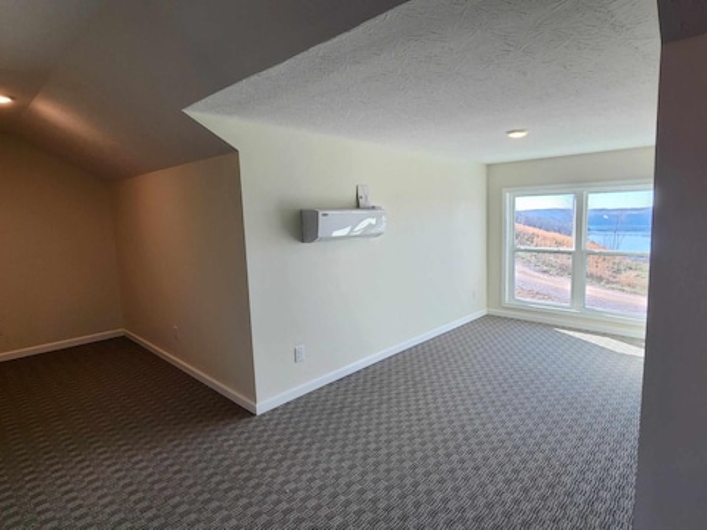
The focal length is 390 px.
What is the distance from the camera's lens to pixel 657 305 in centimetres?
99

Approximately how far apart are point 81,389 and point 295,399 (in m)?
1.95

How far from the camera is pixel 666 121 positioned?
948mm

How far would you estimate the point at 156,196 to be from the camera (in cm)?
396

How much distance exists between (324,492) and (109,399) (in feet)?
7.37

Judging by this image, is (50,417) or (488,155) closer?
(50,417)

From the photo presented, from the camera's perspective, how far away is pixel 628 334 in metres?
4.07

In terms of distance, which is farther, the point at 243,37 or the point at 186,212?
the point at 186,212

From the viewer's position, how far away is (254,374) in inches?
116

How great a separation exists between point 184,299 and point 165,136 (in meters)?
1.46

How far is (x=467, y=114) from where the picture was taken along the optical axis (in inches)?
99.5

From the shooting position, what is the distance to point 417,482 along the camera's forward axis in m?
2.08

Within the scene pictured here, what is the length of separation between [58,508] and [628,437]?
10.6 feet

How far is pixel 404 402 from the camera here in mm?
2966

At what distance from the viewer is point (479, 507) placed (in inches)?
73.3

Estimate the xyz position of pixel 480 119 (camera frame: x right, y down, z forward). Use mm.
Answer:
(908, -1024, 2673)

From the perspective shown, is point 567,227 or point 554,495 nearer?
point 554,495

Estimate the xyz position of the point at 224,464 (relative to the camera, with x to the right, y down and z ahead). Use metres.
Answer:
(-0.74, 1.18, 2.41)

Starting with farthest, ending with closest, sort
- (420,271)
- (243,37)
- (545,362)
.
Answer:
(420,271) > (545,362) > (243,37)

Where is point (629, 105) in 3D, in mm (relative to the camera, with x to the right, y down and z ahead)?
(1755, -1014, 2297)

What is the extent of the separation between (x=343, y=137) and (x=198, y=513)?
2.70 metres

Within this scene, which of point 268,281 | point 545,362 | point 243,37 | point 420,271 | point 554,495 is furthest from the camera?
point 420,271

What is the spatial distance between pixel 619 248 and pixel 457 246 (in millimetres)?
1820
